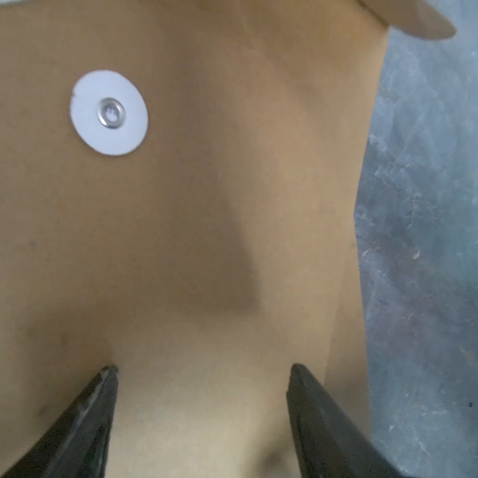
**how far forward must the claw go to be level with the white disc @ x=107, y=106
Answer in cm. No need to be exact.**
3 cm from the fingertips.

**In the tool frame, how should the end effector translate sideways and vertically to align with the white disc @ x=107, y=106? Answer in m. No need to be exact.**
You'd move 0.03 m left and 0.08 m up.

